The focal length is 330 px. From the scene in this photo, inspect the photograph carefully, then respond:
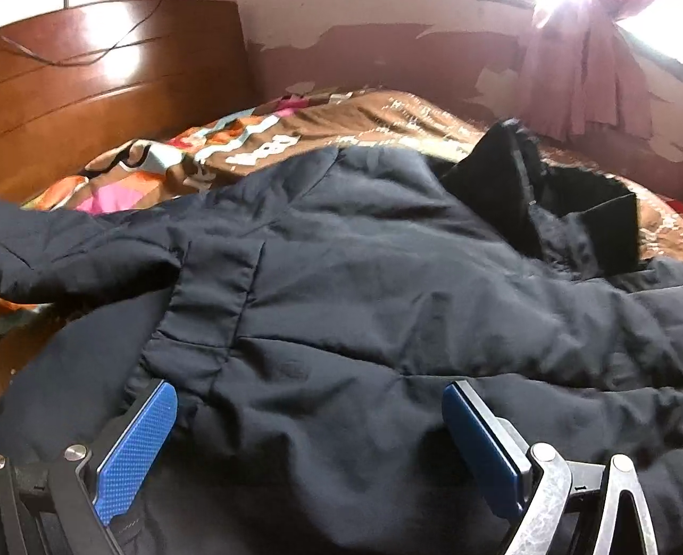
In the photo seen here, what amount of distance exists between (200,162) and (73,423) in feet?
1.305

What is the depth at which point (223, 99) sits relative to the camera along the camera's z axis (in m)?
0.955

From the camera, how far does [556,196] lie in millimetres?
297

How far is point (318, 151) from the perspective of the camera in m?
0.285

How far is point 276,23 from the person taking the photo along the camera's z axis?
92.0 centimetres

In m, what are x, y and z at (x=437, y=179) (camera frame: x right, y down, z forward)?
(0.090, -0.090, 0.285)

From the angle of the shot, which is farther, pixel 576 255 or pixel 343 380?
pixel 576 255

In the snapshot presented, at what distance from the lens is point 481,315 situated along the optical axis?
0.479 ft

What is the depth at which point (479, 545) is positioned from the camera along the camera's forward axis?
0.078m

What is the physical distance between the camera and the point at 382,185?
24.8 cm

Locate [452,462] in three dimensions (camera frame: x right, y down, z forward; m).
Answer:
(0.042, 0.065, 0.100)

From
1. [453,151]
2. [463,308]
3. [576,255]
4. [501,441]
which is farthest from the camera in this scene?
[453,151]

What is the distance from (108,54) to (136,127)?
240 mm

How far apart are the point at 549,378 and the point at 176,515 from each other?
166 mm

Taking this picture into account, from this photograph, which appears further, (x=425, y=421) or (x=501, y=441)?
(x=425, y=421)

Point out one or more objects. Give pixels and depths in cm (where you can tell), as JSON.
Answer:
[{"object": "brown wooden headboard", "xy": [48, 97]}, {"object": "large dark navy padded jacket", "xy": [368, 283], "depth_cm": 16.4}]

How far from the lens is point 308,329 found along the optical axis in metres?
0.142

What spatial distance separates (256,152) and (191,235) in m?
0.401
